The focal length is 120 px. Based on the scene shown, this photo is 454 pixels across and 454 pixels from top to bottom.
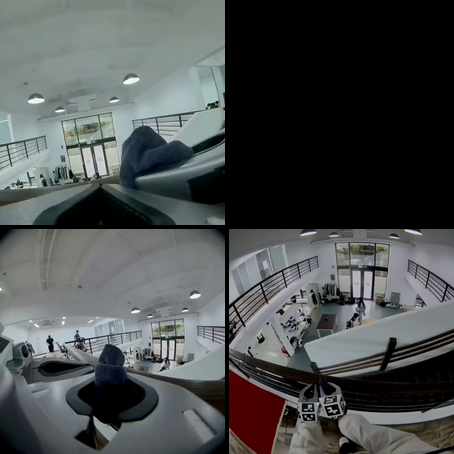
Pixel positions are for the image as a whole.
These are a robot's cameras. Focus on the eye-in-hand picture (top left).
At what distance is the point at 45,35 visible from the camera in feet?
8.40

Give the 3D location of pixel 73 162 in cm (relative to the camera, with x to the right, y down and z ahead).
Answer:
(-255.4, 325.5, 726.8)

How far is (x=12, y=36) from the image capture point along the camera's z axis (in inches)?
83.08

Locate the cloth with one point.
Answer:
(148, 155)

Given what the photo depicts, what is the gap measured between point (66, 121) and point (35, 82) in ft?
11.93

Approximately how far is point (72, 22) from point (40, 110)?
5549 millimetres

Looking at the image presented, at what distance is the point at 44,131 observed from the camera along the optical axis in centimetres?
684.0

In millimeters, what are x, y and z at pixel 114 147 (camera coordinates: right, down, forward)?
(187, 2358, 7925)

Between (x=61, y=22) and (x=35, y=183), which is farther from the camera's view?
(x=35, y=183)

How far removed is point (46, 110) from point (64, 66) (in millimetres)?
3613

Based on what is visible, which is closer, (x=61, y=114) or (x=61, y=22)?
(x=61, y=22)

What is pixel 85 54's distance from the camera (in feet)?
12.33

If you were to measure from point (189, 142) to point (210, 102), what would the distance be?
2954mm

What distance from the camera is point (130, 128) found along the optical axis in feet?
26.32

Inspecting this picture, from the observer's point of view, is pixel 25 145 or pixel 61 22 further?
pixel 25 145

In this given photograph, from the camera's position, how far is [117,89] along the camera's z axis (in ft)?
24.27

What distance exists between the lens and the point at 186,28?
2519 millimetres

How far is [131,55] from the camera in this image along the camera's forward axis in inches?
171.71
